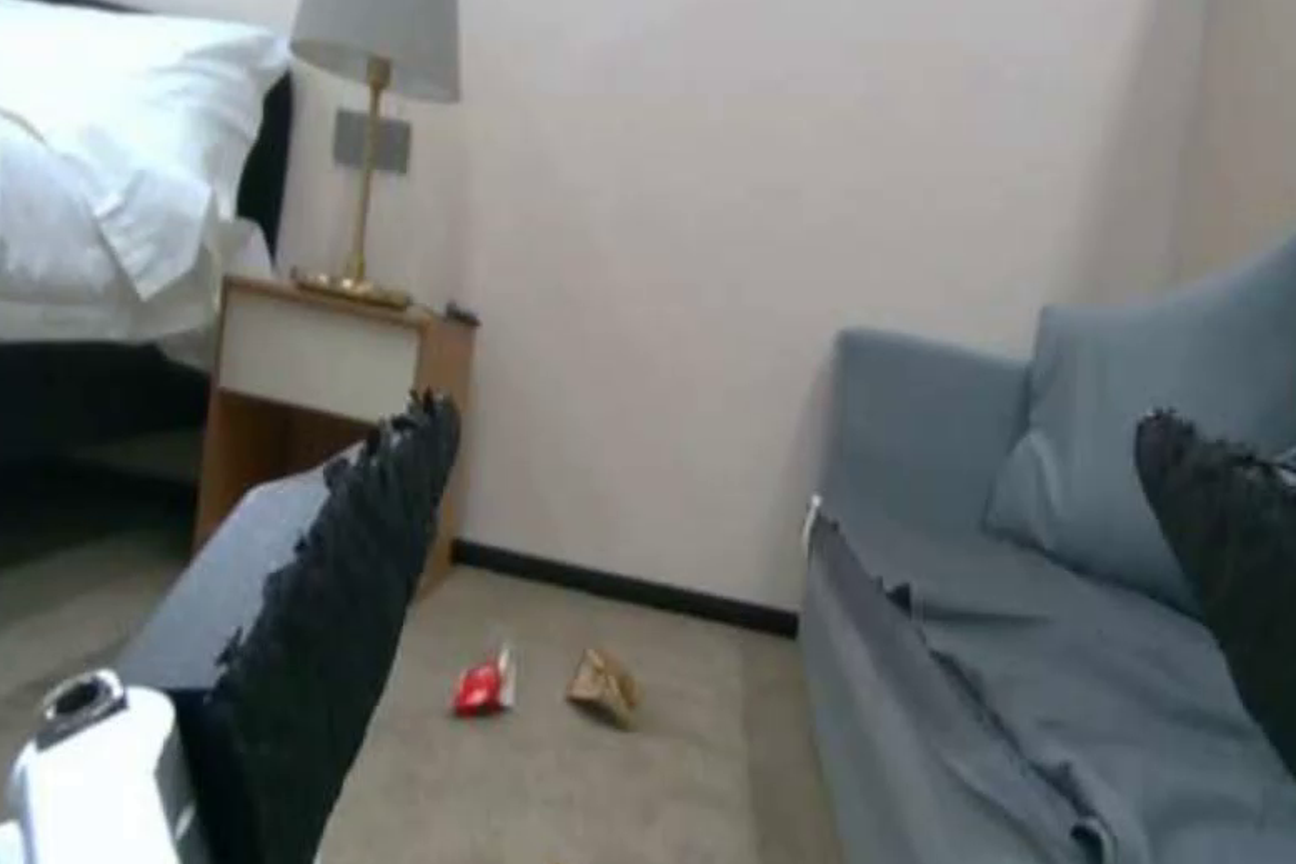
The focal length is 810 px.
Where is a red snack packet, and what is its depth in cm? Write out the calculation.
Position in the image: (487, 690)
Opposite edges: (454, 688), (514, 676)
Apparent span = √((514 - 454)² + (688 - 676)²) = 61 px
True span ≈ 9.5 cm
Depth = focal length × true span / apparent span = 810 × 9.5 / 61 = 126.1 cm
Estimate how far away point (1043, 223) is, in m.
1.936
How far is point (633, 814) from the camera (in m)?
1.123
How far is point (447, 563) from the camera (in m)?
1.863
